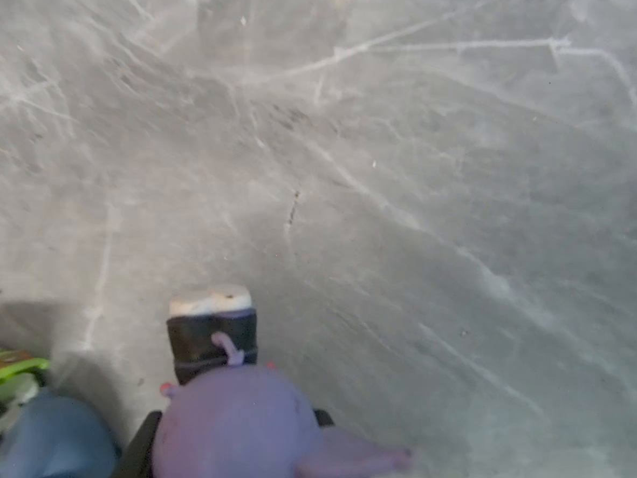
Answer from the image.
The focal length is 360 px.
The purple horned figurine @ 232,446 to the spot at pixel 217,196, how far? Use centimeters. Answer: About 9.1 centimeters apart.
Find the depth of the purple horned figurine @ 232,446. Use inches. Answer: That's 2.6 inches.
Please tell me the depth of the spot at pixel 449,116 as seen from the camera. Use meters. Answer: It's roughly 0.163 meters from the lens.
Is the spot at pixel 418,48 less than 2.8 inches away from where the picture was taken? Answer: No
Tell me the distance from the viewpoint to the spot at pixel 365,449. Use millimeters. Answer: The depth is 74 millimeters.
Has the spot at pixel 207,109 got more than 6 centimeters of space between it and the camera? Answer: Yes
